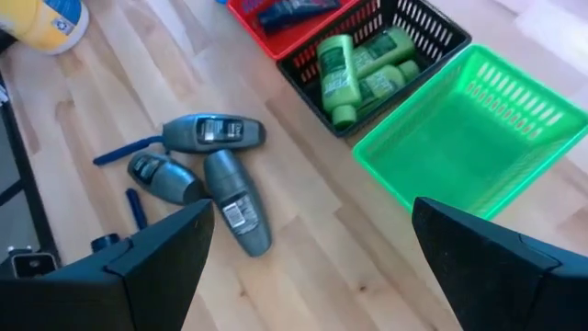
Operator: Relative distance to fingertips: is the green bottle at pixel (342, 95) or the green basket at pixel (480, 131) closer?
Robot: green bottle
Operator: Tool tip moves 10 centimeters along its heading. Still short of the black basket at pixel (439, 38) afterwards? (Y/N)
Robot: Y.
Operator: alignment move for the black basket at pixel (439, 38)? [centimeters] Leave out the unit. Positive means right and up.
Robot: [13.6, 6.9]
